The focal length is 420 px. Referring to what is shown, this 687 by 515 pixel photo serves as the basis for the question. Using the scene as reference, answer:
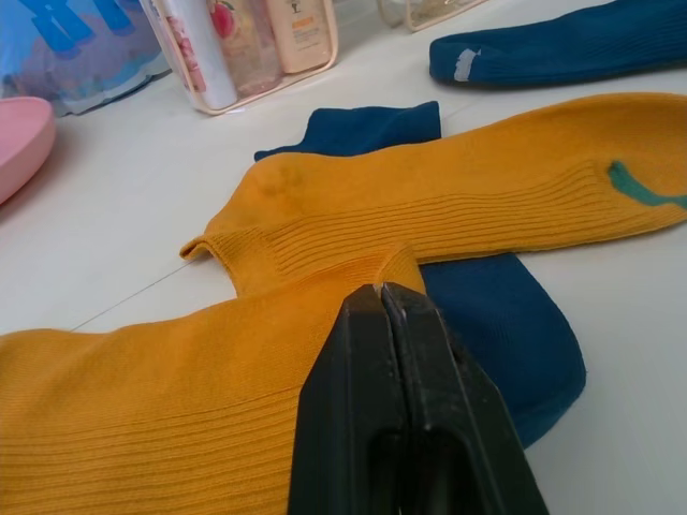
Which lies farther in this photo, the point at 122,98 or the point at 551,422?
the point at 122,98

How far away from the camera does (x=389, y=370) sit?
63 mm

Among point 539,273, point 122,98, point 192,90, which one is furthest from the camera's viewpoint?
point 122,98

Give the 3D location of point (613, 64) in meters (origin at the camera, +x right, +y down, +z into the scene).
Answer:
(0.141, -0.101, 0.218)

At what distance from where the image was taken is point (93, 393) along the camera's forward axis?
5.35 inches

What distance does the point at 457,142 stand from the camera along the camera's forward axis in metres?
0.196

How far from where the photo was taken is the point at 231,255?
17.6 cm

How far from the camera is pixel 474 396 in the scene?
0.198 ft

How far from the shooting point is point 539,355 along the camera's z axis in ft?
0.383

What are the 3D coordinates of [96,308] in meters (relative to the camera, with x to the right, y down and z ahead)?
(-0.118, 0.024, 0.200)

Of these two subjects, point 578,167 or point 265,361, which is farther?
point 578,167

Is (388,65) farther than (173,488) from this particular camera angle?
Yes

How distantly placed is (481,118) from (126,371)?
0.211 metres

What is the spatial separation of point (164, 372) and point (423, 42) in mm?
308

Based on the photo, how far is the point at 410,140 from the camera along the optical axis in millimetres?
211

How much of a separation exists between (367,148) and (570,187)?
96 millimetres

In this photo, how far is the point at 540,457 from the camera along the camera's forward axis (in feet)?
0.365

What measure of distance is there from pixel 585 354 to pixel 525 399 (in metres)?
0.035

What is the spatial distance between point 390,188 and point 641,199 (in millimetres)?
96

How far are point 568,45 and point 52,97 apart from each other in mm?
414

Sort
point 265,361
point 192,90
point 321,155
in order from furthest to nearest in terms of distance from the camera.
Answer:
point 192,90, point 321,155, point 265,361

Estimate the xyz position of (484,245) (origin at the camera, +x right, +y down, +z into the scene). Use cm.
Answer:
(5.0, -0.4, 15.2)

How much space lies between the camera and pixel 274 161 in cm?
20.5
